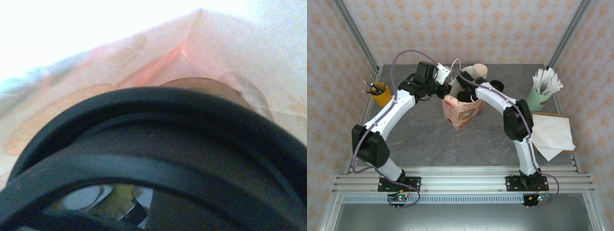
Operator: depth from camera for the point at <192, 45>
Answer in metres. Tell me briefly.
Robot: The point at <192, 45> is at a depth of 0.15 m.
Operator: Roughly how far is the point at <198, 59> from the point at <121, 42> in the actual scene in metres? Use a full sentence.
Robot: The vector from the point at <198, 59> to the point at <121, 42> has a length of 0.06 m.
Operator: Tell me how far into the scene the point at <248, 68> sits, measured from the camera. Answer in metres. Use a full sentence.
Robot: Along the camera's viewing axis, the point at <248, 68> is 0.15 m out.
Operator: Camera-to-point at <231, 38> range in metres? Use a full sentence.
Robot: The photo places the point at <231, 38> at a depth of 0.15 m.
